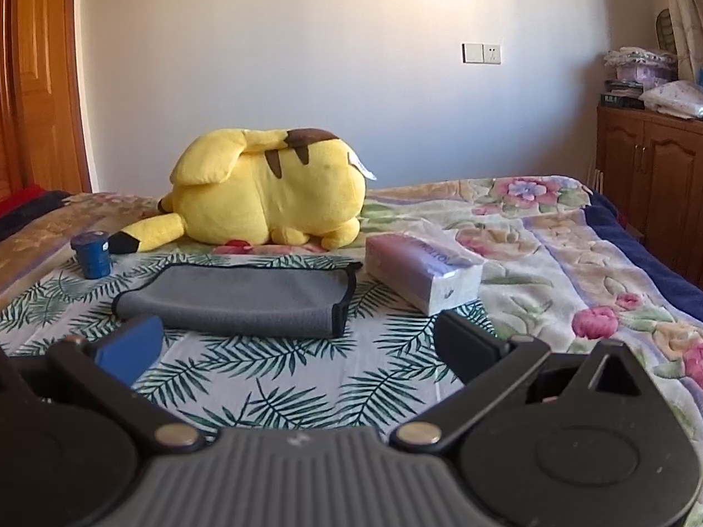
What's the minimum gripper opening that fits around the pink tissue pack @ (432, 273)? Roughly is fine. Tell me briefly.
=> To fit around the pink tissue pack @ (432, 273), the fingers should spread 10 centimetres.
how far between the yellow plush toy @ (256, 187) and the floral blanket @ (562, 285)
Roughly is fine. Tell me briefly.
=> The distance from the yellow plush toy @ (256, 187) to the floral blanket @ (562, 285) is 55 centimetres.
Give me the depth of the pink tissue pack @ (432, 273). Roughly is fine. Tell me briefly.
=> Looking through the camera, the pink tissue pack @ (432, 273) is about 45 centimetres away.
